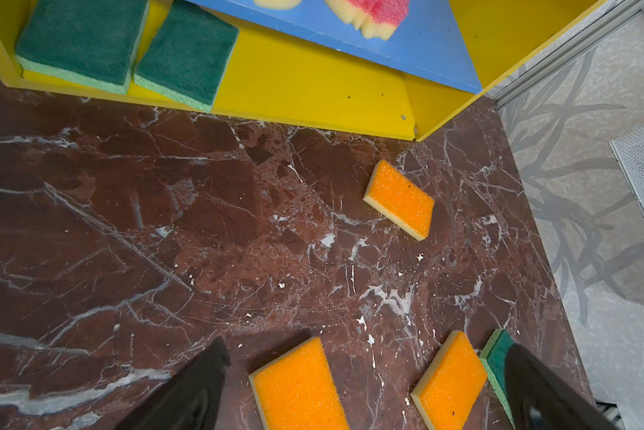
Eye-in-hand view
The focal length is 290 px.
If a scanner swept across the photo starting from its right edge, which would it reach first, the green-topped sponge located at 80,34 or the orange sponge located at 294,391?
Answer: The orange sponge
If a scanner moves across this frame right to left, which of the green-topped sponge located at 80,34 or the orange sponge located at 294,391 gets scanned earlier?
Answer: The orange sponge
